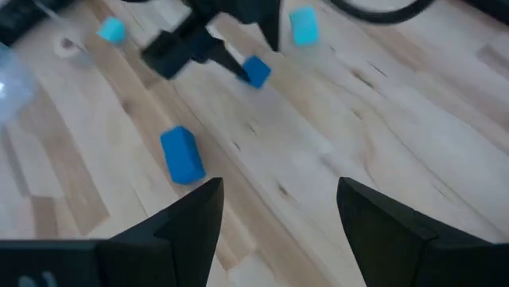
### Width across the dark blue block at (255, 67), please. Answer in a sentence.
The physical width of the dark blue block at (255, 67) comes out to 0.034 metres.

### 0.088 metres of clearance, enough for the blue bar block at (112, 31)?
yes

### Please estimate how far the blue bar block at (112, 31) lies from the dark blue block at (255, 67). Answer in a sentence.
The segment joining the blue bar block at (112, 31) and the dark blue block at (255, 67) has a length of 0.248 metres.

